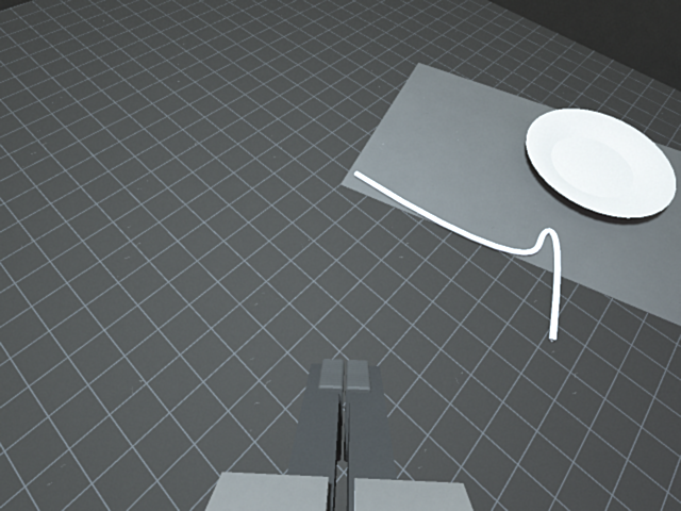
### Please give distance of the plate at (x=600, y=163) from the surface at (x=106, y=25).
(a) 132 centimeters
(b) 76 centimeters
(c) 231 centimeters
b

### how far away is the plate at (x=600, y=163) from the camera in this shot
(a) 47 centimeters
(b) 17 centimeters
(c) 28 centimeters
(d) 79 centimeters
a

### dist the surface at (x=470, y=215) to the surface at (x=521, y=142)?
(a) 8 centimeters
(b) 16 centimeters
b

